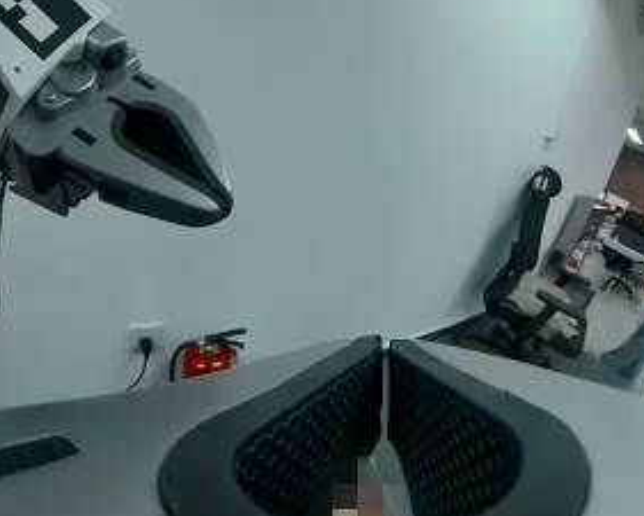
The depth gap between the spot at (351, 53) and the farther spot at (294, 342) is 551 millimeters.
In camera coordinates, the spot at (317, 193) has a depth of 962 millimeters.
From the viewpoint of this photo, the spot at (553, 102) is 1341 millimeters away.
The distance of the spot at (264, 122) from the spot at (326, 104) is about 168 millimeters.
